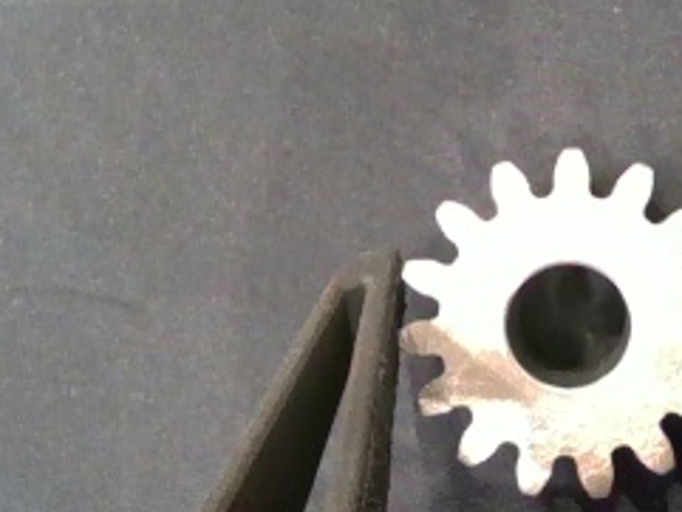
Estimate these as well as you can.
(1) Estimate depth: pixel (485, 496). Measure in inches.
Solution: It's roughly 5.3 inches from the lens.
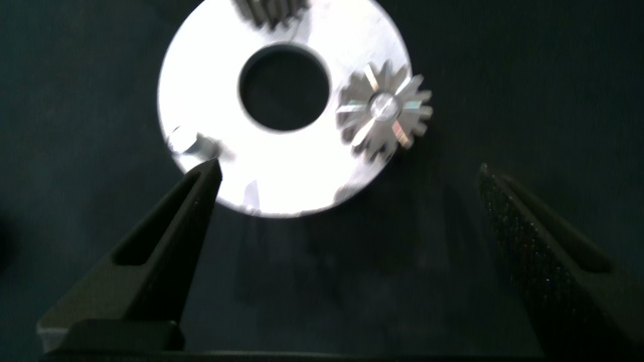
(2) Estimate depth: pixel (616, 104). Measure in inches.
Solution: It's roughly 7.0 inches from the lens.
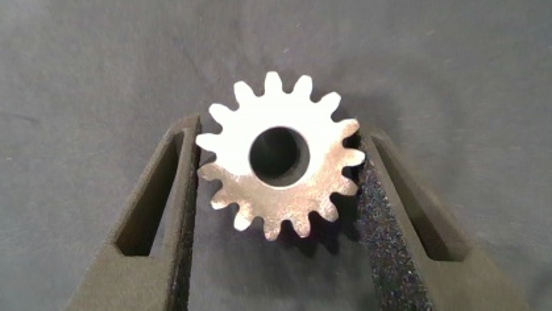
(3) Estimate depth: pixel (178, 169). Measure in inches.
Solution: It's roughly 3.8 inches from the lens.
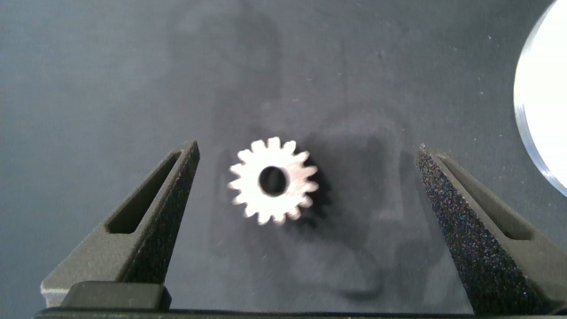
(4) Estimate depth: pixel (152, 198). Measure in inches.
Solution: It's roughly 3.7 inches from the lens.
